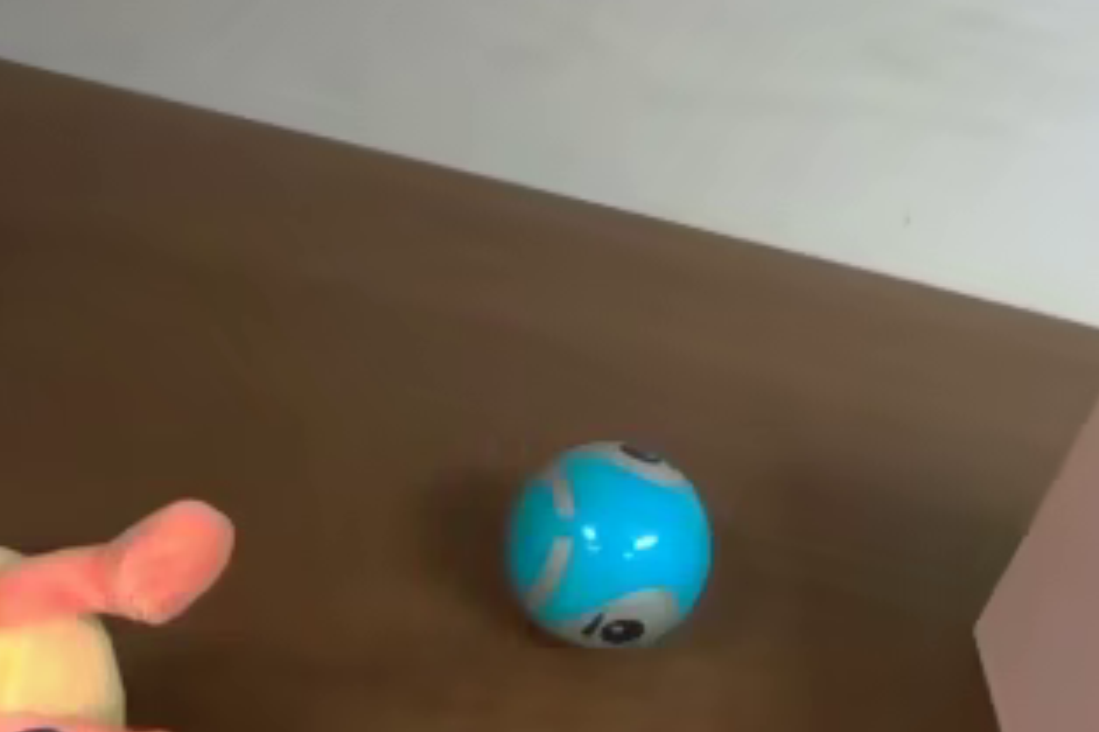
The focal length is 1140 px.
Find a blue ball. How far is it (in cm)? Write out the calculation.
Location: (610, 551)
Opposite edges: (609, 443), (609, 646)
Size in pixels = 646 - 443 = 203 px
Actual size ≈ 5.7 cm
Depth = focal length * actual size / size in pixels = 1140 * 5.7 / 203 = 32.0 cm
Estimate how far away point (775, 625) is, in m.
0.370
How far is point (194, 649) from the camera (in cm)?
30.7
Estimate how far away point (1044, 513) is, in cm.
35.9
